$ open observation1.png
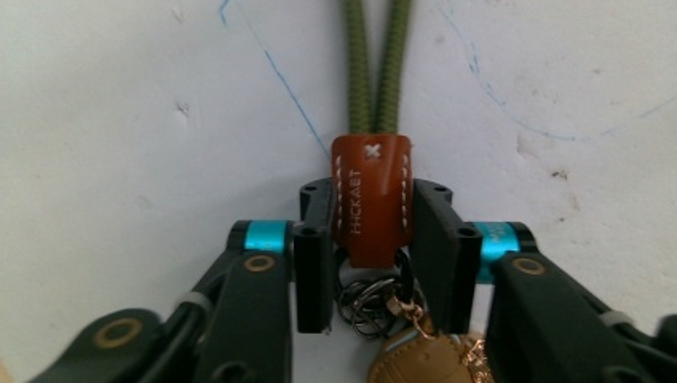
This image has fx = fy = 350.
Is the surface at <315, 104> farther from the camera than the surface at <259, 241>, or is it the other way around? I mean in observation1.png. The surface at <315, 104> lies farther out.
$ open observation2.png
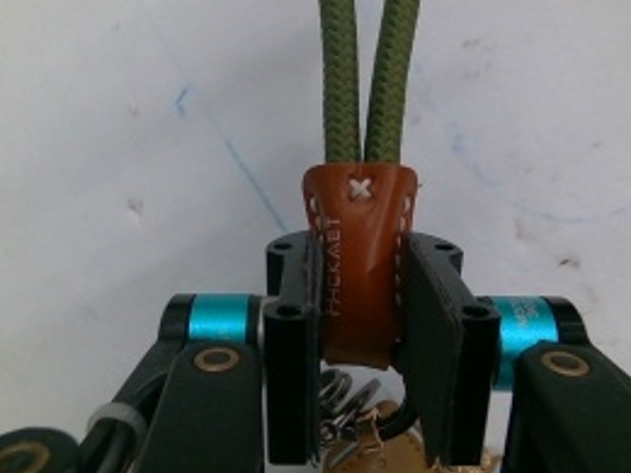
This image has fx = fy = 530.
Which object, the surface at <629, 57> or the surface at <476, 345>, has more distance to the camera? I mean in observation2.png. It would be the surface at <629, 57>.
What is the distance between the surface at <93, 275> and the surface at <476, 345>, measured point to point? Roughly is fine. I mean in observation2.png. ~4 inches
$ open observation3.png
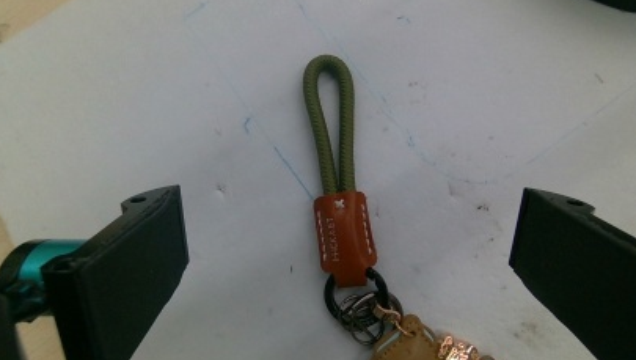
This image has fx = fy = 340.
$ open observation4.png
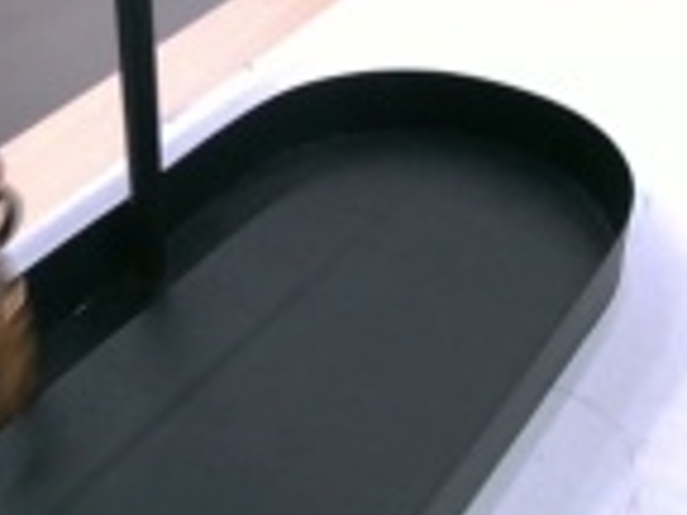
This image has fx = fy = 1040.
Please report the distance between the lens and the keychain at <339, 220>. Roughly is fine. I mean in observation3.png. About 6 inches from the camera.
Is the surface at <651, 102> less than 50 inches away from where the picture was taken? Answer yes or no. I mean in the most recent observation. Yes
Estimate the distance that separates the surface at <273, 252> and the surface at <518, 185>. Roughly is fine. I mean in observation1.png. That's roughly 3 inches.
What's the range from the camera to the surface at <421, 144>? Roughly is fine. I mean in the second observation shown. It's about 6 inches away.
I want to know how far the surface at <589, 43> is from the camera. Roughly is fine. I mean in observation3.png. Somewhere near 6 inches.
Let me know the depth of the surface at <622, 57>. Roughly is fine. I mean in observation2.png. Approximately 6 inches.
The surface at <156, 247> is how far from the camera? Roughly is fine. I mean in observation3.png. I'd estimate 3 inches.
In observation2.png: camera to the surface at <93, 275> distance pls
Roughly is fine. Maybe 6 inches.
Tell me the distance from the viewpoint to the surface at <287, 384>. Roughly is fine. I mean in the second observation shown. The surface at <287, 384> sits about 3 inches away.
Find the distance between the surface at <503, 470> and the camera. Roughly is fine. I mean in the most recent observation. Its depth is about 12 inches.
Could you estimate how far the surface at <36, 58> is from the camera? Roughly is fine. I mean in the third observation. Its depth is about 7 inches.
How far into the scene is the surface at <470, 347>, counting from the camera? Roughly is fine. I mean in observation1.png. Close to 4 inches.
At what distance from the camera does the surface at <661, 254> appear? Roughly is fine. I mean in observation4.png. About 16 inches from the camera.
